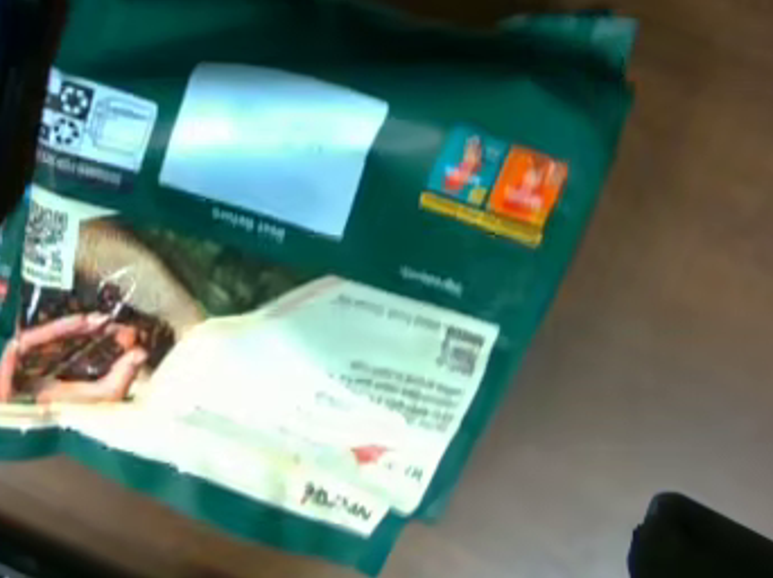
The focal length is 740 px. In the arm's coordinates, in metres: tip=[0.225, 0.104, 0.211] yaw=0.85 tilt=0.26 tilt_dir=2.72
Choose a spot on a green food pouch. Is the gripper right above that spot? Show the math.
Green food pouch: at (285, 247)
Going straight down, the gripper lands at: (313, 295)
Error right in the picture ≈ -0.009 m
Error up in the picture ≈ 0.016 m
Picture right, in the arm's axes = (cos(yaw), sin(yaw)) = (cos(0.85), sin(0.85)) = (0.660, 0.751)
Picture up, in the arm's axes = (-sin(yaw), cos(yaw)) = (-0.751, 0.660)
Move = error right × picture right + error up × picture up = -0.009 × (0.660, 0.751) + 0.016 × (-0.751, 0.660) = (-0.018, 0.004) m
New position = tip + move = (0.225, 0.104) + (-0.018, 0.004) = (0.207, 0.108) m
Length of the move = √((-0.018)² + 0.004²) = 0.018 m
Lined up (within 0.02 m)? 0.018 < 0.02, so yes
